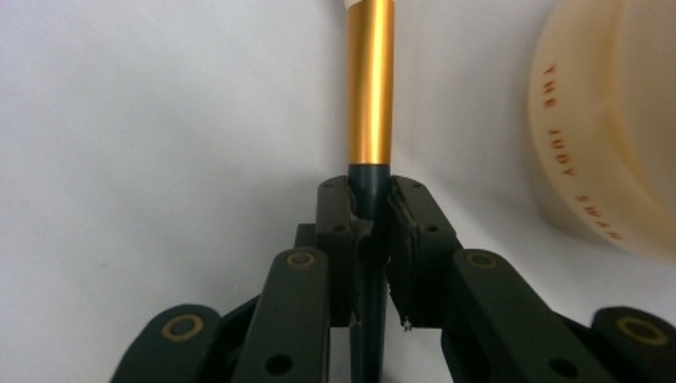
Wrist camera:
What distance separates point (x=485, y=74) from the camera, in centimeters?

~11.7 cm

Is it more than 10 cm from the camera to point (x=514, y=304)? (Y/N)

N

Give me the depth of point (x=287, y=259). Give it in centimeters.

~7.2 cm

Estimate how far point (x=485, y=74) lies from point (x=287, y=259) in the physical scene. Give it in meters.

~0.092 m

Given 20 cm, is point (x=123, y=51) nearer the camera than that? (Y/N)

Y

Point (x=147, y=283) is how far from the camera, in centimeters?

~11.6 cm

